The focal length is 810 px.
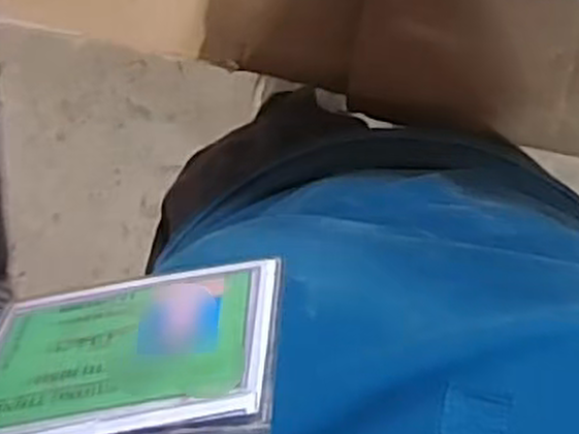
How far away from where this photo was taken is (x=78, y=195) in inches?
58.07

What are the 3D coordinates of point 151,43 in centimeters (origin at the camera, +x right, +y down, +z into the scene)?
(-11.7, -14.5, 67.0)

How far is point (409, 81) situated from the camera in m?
0.65

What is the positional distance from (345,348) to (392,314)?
2.0 cm

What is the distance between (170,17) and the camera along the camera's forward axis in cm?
66.2

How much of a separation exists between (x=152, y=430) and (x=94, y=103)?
127.2 cm

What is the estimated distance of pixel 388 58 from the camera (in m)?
0.64

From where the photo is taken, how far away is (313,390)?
246 mm

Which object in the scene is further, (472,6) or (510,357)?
(472,6)

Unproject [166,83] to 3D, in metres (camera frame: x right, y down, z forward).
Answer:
(-0.215, -0.234, 1.401)

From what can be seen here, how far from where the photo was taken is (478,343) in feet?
0.85

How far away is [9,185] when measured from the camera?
1.45 metres

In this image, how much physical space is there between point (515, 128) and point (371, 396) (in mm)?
442

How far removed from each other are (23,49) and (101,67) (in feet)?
0.46

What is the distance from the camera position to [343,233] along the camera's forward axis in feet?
0.96

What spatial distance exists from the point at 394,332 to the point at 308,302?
0.03 meters

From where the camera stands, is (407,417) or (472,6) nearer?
(407,417)

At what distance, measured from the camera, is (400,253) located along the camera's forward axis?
11.22 inches

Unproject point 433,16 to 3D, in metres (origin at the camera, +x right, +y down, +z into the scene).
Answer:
(0.114, -0.158, 0.629)
